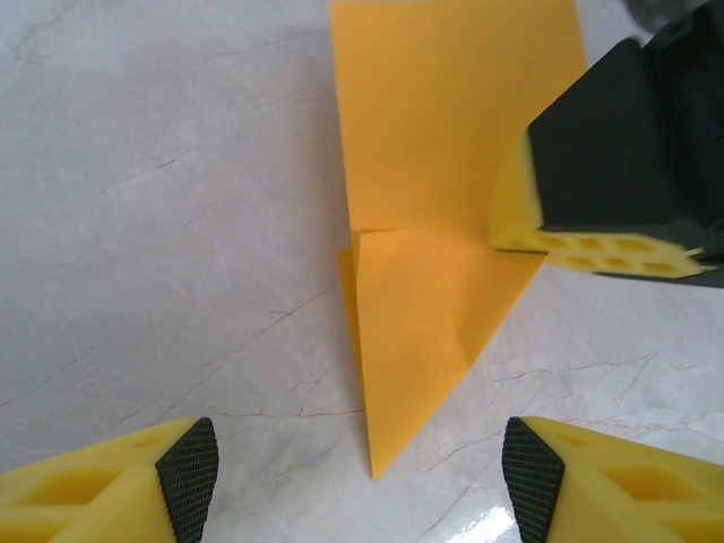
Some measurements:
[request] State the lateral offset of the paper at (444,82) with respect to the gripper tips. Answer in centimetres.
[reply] Roughly 3.5 centimetres to the right for the paper at (444,82).
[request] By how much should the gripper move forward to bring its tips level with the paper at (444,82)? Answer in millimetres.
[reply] Still 126 millimetres.
